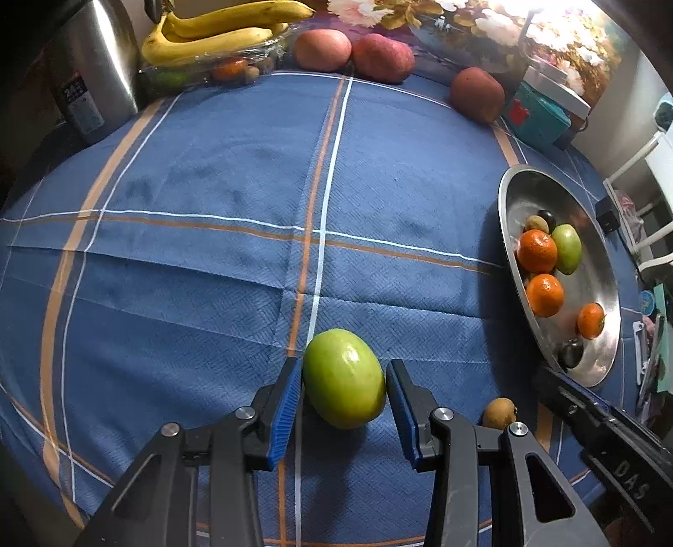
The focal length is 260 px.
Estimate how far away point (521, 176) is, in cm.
18.4
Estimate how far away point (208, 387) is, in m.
0.128
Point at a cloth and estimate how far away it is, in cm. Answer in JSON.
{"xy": [211, 260], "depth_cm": 14.8}
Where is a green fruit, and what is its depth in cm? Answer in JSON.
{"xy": [345, 378], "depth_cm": 10.7}
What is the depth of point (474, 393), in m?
0.149
